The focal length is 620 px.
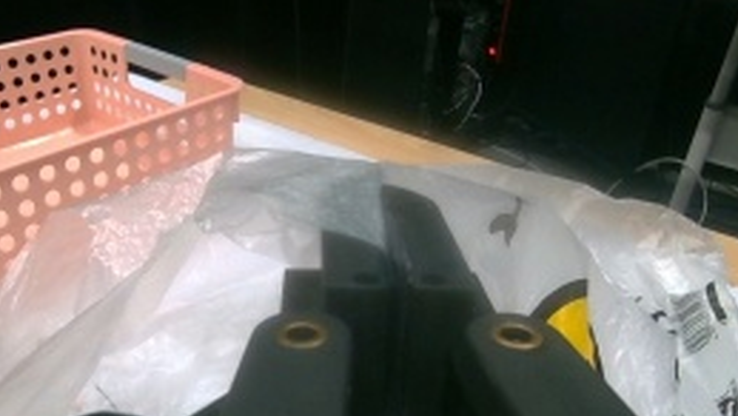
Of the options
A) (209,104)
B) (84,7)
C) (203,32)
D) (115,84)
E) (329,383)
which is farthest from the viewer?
(203,32)

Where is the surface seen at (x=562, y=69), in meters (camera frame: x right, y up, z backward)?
(0.541, 0.388, -1.793)

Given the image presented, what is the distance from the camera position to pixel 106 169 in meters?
0.346

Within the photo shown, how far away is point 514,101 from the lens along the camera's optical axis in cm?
192.2

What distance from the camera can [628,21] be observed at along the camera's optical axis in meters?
1.632

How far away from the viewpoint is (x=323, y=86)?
1.647 meters

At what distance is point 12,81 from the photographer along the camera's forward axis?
480mm

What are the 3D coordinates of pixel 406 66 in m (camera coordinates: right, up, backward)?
(0.098, 0.386, -1.721)

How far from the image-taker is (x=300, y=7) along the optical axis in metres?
1.498

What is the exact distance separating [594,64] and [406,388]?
179.5 cm

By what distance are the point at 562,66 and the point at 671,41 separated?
291mm

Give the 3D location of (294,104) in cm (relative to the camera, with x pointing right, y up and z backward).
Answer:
(-7.7, 10.6, -63.0)

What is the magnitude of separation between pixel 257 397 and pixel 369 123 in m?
0.550

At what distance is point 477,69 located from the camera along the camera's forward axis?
1909mm

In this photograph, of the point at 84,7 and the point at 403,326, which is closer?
the point at 403,326

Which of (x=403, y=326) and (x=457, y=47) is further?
(x=457, y=47)

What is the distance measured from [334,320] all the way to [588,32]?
1805 millimetres

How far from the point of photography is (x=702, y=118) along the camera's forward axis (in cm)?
150.5

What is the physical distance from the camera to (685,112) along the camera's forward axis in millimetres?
1595

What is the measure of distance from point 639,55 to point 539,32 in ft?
0.943

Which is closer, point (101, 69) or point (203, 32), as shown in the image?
point (101, 69)

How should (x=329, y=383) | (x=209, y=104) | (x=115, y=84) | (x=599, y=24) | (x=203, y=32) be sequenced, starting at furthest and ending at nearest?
1. (x=599, y=24)
2. (x=203, y=32)
3. (x=115, y=84)
4. (x=209, y=104)
5. (x=329, y=383)

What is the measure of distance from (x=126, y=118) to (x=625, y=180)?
1.528m
